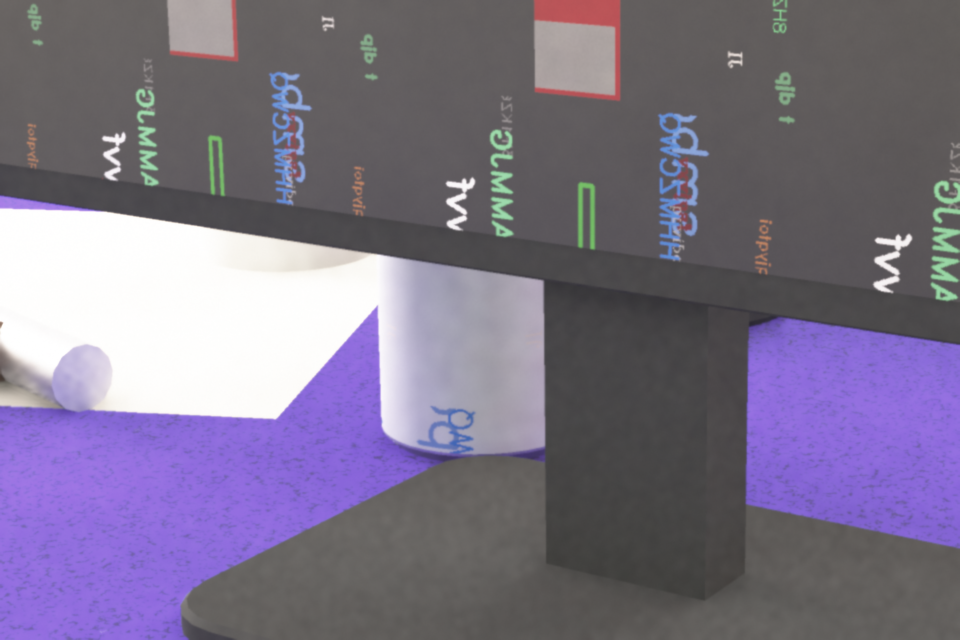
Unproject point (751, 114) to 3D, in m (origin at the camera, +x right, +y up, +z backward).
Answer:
(0.072, 0.055, -0.609)

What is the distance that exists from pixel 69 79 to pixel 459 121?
0.155 metres

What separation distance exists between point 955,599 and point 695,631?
0.080m

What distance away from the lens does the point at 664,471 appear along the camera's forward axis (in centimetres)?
66.4

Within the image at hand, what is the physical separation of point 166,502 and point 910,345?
0.334 m

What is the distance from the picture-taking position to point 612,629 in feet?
2.128

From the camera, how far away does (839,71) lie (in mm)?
592

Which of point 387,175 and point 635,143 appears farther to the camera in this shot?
point 387,175

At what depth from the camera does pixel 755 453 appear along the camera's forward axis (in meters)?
0.821

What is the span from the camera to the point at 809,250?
0.609 m

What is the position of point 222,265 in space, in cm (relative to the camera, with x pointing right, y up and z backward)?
(-12.3, 2.6, -108.9)

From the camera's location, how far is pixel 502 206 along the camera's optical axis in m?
0.662

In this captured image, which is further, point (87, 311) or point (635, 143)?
point (87, 311)

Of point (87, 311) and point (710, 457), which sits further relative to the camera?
point (87, 311)

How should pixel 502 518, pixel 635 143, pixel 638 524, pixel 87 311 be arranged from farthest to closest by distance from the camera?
pixel 87 311, pixel 502 518, pixel 638 524, pixel 635 143

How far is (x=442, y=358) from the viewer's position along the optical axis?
803 mm

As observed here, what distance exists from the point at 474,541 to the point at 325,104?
0.473ft

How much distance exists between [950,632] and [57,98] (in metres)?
0.335

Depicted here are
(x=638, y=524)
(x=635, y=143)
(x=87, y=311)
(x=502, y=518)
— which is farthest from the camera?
(x=87, y=311)

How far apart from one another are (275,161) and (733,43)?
0.545 ft

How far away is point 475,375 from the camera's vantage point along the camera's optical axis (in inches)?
31.56

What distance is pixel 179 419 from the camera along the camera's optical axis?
2.851 ft

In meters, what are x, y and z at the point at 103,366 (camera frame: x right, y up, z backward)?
(-0.145, -0.018, -0.882)
